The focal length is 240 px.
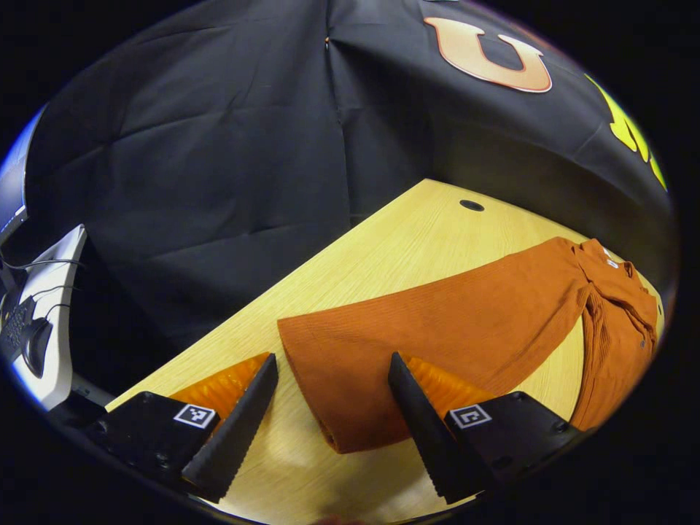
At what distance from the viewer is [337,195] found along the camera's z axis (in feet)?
1.999

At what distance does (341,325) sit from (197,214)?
468 mm

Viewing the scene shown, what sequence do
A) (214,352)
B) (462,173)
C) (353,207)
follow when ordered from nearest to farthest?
(214,352) < (462,173) < (353,207)

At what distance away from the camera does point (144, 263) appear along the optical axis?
412 mm

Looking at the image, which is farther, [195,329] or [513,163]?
[195,329]

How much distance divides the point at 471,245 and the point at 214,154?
0.542 meters

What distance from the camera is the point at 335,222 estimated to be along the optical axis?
647mm

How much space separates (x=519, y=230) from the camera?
0.373m

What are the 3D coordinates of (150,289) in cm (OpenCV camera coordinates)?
(-53.1, 7.9, 45.0)

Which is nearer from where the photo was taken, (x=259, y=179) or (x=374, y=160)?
(x=259, y=179)

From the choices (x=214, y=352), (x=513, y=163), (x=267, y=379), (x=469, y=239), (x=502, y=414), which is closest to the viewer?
(x=502, y=414)

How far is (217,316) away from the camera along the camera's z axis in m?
0.600

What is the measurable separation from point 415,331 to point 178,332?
2.352ft

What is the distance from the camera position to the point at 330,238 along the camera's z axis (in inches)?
26.27

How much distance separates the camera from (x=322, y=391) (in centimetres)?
13.8

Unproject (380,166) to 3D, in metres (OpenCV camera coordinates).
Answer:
(0.086, -0.303, 0.595)

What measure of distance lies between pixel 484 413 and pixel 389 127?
651 mm

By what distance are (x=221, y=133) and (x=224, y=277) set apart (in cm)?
41.6

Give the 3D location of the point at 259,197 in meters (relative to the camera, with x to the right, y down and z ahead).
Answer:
(-0.215, -0.179, 0.508)

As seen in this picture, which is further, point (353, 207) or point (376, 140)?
point (353, 207)

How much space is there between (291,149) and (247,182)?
0.137m

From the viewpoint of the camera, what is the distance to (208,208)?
0.456 meters

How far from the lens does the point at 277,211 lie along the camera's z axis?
0.550 m
